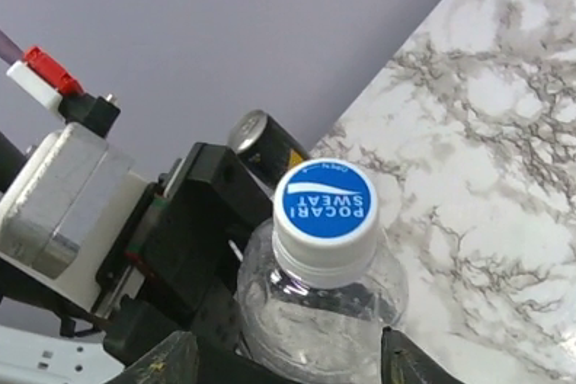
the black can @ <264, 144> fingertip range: 17 in
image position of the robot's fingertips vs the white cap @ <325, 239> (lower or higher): lower
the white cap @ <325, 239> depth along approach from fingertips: 1 in
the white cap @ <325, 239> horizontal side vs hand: right
